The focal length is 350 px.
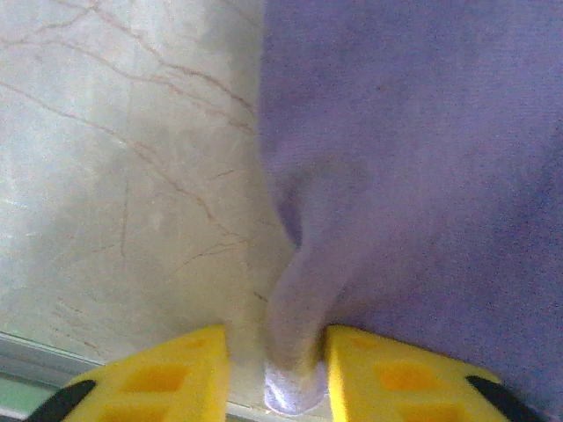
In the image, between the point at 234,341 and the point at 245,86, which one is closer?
the point at 245,86

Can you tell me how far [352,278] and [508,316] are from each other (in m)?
0.04

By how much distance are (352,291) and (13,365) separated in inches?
3.86

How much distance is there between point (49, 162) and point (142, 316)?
42 millimetres

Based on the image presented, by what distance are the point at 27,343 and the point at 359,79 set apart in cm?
10.6

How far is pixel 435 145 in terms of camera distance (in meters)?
0.07

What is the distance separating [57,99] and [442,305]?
0.299 feet

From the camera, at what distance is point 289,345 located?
8.5 cm

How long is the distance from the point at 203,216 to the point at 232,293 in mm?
21

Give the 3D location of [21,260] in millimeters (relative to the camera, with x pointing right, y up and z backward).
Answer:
(-60, -11, -80)

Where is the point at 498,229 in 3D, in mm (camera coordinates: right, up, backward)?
(46, -4, -72)

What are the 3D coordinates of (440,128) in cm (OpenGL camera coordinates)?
(3.0, 1.5, -6.4)

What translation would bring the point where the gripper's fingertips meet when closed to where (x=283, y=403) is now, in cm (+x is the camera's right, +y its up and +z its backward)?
(0.1, -1.8, -0.3)

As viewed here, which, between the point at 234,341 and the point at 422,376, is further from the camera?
the point at 234,341

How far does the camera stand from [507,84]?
6.0 centimetres

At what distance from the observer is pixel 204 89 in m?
0.06

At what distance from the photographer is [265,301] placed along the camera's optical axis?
8.4 cm

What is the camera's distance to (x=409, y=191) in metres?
0.07

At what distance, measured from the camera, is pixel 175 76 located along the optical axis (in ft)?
0.20

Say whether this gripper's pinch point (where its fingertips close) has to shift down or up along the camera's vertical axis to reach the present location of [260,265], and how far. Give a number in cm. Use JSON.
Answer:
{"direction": "up", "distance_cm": 2.3}

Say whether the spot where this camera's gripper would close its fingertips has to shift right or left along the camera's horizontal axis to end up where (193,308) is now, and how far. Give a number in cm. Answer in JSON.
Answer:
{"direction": "left", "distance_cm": 2.2}

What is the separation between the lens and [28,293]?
8.5 cm

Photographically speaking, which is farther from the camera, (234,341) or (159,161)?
(234,341)

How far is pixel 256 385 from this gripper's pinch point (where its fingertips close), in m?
0.02

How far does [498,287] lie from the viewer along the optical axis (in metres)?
0.08
